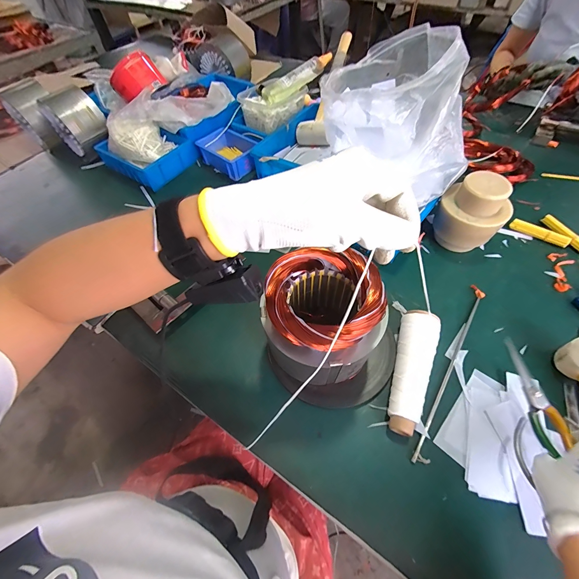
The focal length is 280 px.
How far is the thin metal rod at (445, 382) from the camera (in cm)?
42.0
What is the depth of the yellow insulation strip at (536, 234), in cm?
55.0
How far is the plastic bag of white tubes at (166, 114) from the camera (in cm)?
67.5
